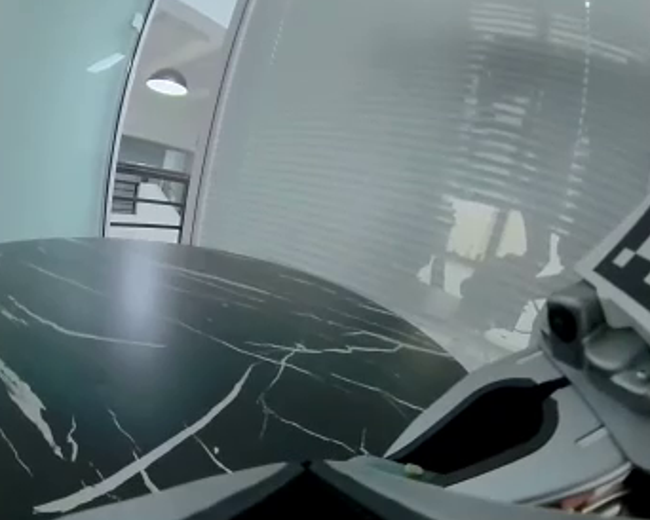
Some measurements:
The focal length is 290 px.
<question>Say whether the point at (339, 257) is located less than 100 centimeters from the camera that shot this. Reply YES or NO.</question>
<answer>YES</answer>
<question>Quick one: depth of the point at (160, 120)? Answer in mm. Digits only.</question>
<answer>3248</answer>
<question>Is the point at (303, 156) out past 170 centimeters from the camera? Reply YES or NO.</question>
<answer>NO</answer>
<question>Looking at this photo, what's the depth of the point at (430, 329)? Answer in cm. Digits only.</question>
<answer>58.1</answer>
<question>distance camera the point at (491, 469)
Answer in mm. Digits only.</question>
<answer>92</answer>
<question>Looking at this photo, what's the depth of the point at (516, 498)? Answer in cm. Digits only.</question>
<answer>7.7</answer>
